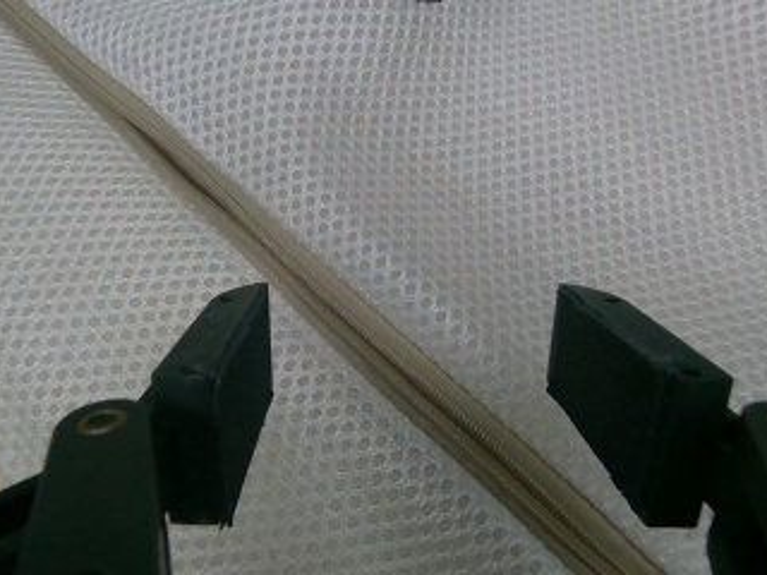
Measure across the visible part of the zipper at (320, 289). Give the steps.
True size ~ 1.4 cm
Edge pixels: (299, 313), (335, 274)
Size in pixels = sqrt((335 - 299)**2 + (313 - 274)**2) = 53 px
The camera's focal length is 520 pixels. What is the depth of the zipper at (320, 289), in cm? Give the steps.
Depth = focal length * true size / size in pixels = 520 * 1.4 / 53 = 13.7 cm
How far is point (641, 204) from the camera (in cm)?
15.5
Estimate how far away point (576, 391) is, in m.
0.10
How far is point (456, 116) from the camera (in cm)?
16.2
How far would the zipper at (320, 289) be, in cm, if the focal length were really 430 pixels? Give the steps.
Depth = focal length * true size / size in pixels = 430 * 1.4 / 53 = 11.4 cm
